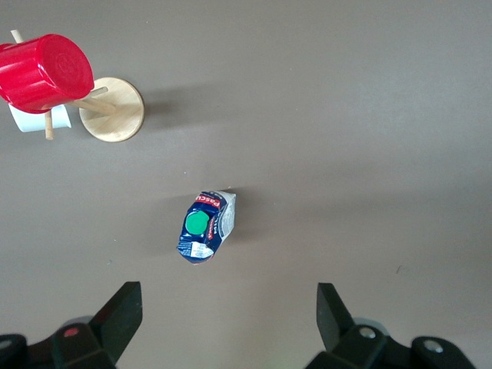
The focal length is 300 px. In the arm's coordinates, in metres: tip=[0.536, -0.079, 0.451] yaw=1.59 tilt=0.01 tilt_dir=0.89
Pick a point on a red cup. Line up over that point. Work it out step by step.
Red cup: pixel (44, 71)
Spot straight below the gripper: (241, 196)
Offset right in the picture: about -0.187 m
Offset up in the picture: about 0.168 m
Picture right, in the arm's axes = (cos(yaw), sin(yaw)) = (cos(1.59), sin(1.59)) = (-0.019, 1.000)
Picture up, in the arm's axes = (-sin(yaw), cos(yaw)) = (-1.000, -0.019)
Move = offset right * picture right + offset up * picture up = -0.187 * (-0.019, 1.000) + 0.168 * (-1.000, -0.019) = (-0.164, -0.190) m
Goal = tip + move = (0.536, -0.079) + (-0.164, -0.190) = (0.372, -0.269) m
Distance to move = sqrt((-0.164)^2 + (-0.190)^2) = 0.251 m
Lined up before moving (within 0.02 m)? 0.251 >= 0.02, so no
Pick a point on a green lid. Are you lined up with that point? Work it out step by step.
Green lid: pixel (197, 221)
Spot straight below the gripper: (241, 196)
Offset right in the picture: about -0.062 m
Offset up in the picture: about -0.011 m
Picture right, in the arm's axes = (cos(yaw), sin(yaw)) = (cos(1.59), sin(1.59)) = (-0.019, 1.000)
Picture up, in the arm's axes = (-sin(yaw), cos(yaw)) = (-1.000, -0.019)
Move = offset right * picture right + offset up * picture up = -0.062 * (-0.019, 1.000) + (-0.011) * (-1.000, -0.019) = (0.012, -0.062) m
Goal = tip + move = (0.536, -0.079) + (0.012, -0.062) = (0.548, -0.141) m
Distance to move = sqrt(0.012^2 + (-0.062)^2) = 0.063 m
Lined up (within 0.02 m)? 0.063 >= 0.02, so no
